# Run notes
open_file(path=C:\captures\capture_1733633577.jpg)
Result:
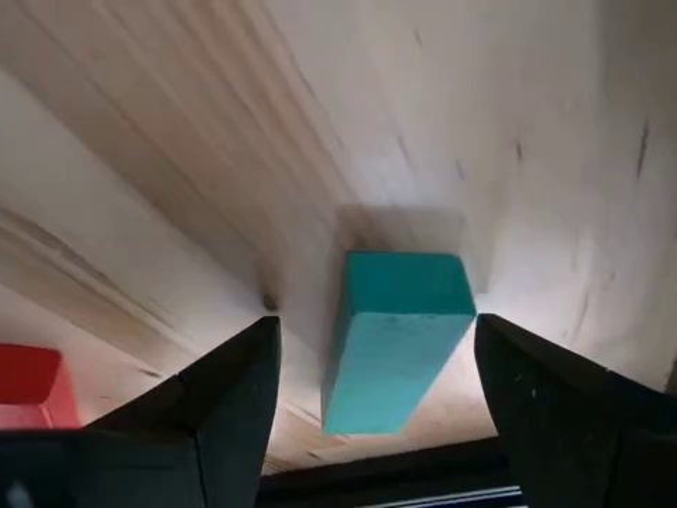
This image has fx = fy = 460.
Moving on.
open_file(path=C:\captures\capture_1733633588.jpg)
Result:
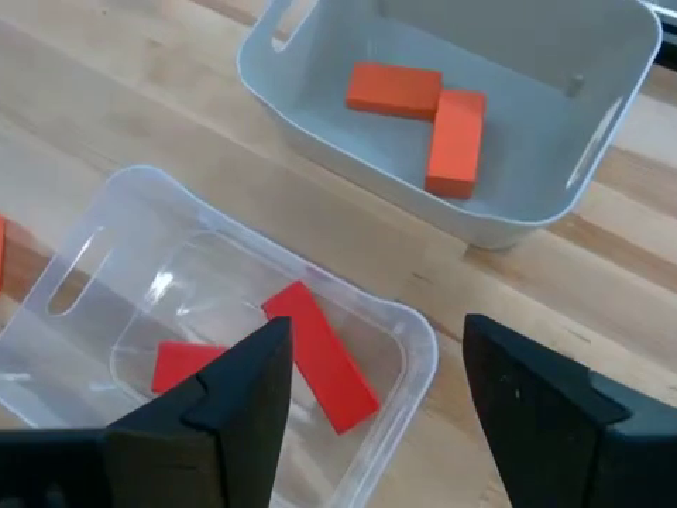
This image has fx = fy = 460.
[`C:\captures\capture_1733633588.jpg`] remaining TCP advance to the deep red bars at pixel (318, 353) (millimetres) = 135
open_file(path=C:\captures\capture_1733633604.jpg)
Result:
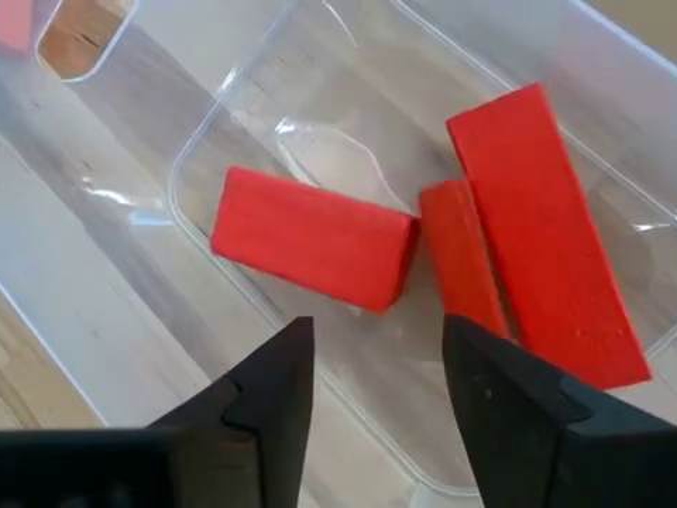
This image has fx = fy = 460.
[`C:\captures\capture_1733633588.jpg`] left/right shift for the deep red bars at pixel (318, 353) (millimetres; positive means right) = -24
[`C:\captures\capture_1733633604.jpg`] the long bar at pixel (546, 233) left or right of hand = right
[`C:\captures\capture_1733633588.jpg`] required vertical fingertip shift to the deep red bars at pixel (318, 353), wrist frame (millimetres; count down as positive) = 92
